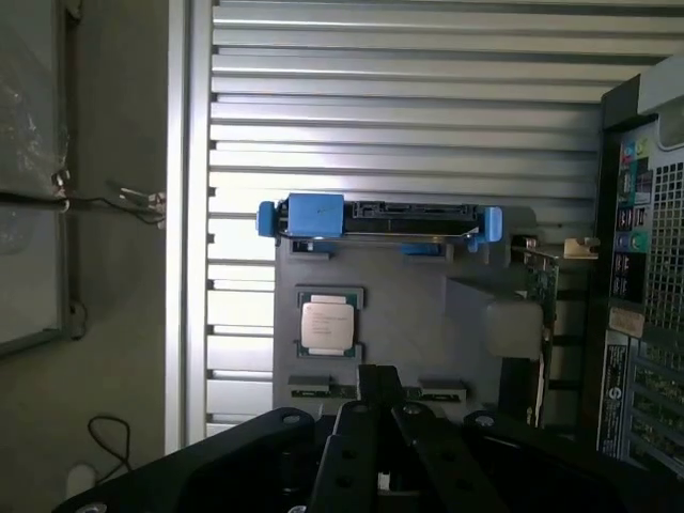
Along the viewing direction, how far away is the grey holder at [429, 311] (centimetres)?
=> approx. 35.3 centimetres
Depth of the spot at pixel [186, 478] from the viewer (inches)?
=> approx. 3.1 inches
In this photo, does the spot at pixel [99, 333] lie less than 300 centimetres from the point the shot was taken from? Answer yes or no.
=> yes
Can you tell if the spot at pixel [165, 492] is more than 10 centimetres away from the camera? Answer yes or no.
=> no
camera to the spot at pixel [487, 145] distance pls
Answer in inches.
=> approx. 13.9 inches
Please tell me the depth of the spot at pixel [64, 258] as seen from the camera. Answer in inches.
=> approx. 43.3 inches
